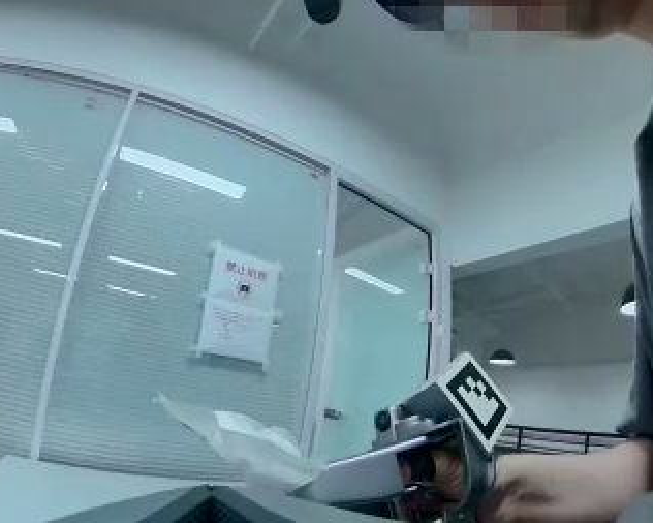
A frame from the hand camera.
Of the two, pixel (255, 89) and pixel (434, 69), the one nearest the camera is pixel (255, 89).
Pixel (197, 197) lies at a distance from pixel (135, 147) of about thirty-five centimetres.
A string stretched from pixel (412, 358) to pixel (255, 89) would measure one hundred seventy-nine centimetres.
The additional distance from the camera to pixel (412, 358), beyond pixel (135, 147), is seventy-seven centimetres.
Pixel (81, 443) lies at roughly seventy-two centimetres from the camera.
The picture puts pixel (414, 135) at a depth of two hundred forty-nine centimetres.
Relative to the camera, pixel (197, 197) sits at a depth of one hundred twenty-seven centimetres.
